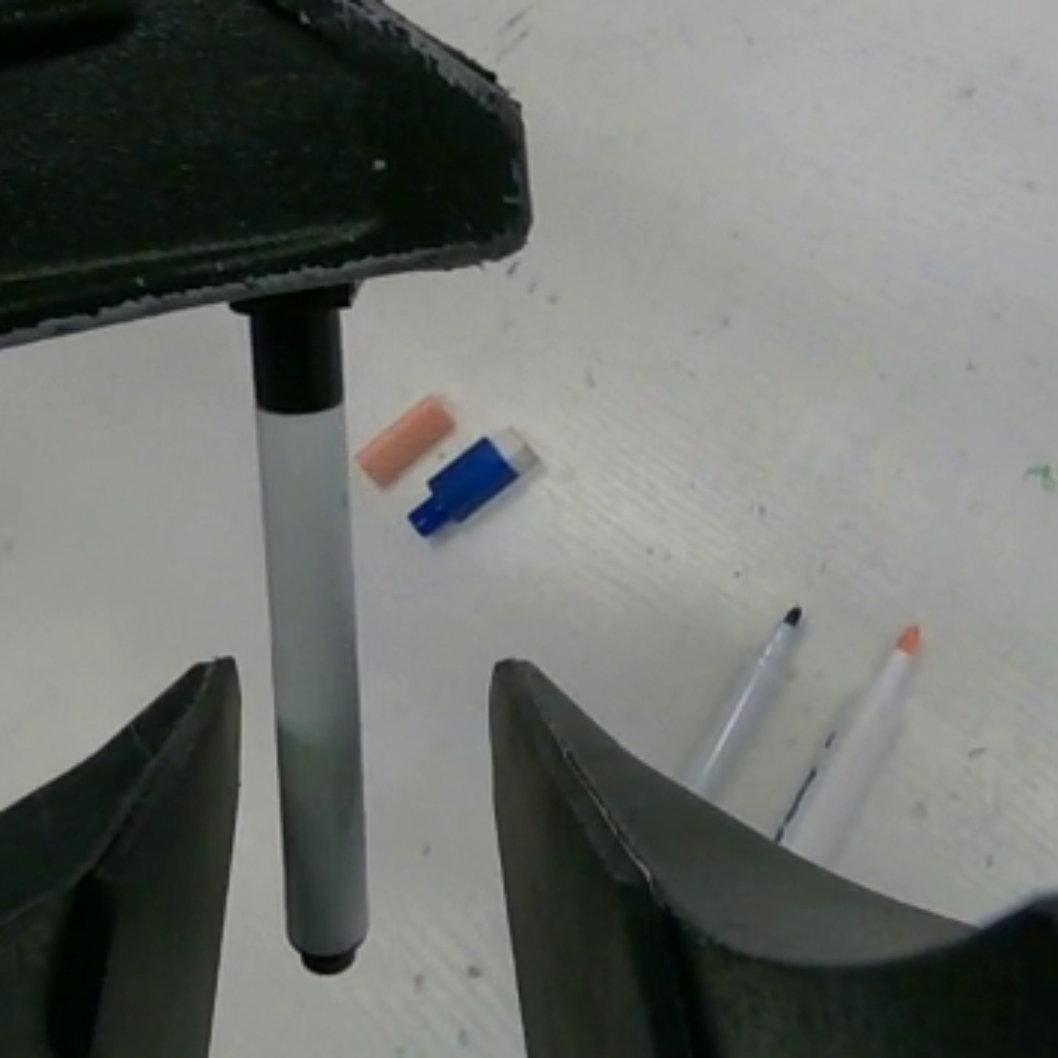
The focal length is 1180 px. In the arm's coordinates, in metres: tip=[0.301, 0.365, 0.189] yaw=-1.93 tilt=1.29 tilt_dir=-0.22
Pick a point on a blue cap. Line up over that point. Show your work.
Blue cap: pixel (490, 463)
Spot straight below the gripper: (656, 799)
Gap right in the image ≈ -0.037 m
Gap up in the image ≈ 0.092 m
Image right, in the arm's axes = (cos(yaw), sin(yaw)) = (cos(-1.93), sin(-1.93)) = (-0.352, -0.936)
Image up, in the arm's axes = (-sin(yaw), cos(yaw)) = (0.936, -0.352)
Move = gap right × image right + gap up × image up = -0.037 × (-0.352, -0.936) + 0.092 × (0.936, -0.352) = (0.099, 0.002) m
Target = tip + move = (0.301, 0.365) + (0.099, 0.002) = (0.400, 0.367) m
Length of the move = √(0.099² + 0.002²) = 0.099 m
Lined up before moving (within 0.02 m)? 0.099 ≥ 0.02, so no
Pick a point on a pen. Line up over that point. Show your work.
Pen: pixel (737, 731)
Spot straight below the gripper: (656, 799)
Gap right in the image ≈ 0.021 m
Gap up in the image ≈ 0.014 m
Image right, in the arm's axes = (cos(yaw), sin(yaw)) = (cos(-1.93), sin(-1.93)) = (-0.352, -0.936)
Image up, in the arm's axes = (-sin(yaw), cos(yaw)) = (0.936, -0.352)
Move = gap right × image right + gap up × image up = 0.021 × (-0.352, -0.936) + 0.014 × (0.936, -0.352) = (0.006, -0.025) m
Target = tip + move = (0.301, 0.365) + (0.006, -0.025) = (0.307, 0.340) m
Length of the move = √(0.006² + (-0.025)²) = 0.026 m
Lined up before moving (within 0.02 m)? 0.026 ≥ 0.02, so no
